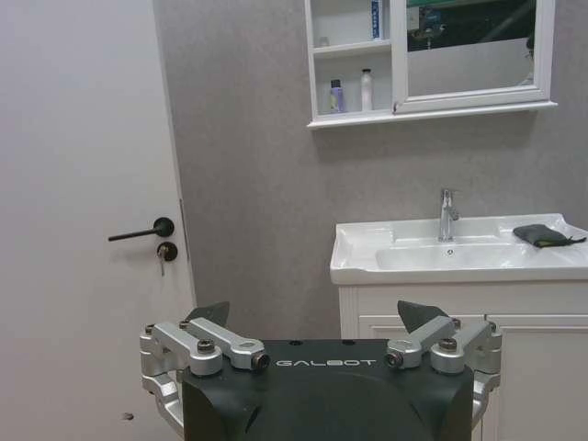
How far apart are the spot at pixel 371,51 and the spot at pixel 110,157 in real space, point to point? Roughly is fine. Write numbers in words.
eighty-four centimetres
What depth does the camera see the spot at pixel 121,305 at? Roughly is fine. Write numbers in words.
ninety centimetres
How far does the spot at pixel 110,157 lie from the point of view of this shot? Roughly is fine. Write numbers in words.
eighty-three centimetres
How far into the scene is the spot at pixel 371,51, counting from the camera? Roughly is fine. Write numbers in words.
one hundred fifteen centimetres
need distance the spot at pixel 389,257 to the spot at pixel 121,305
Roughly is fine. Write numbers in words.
seventy-nine centimetres
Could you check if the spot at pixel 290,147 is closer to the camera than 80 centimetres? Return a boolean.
false
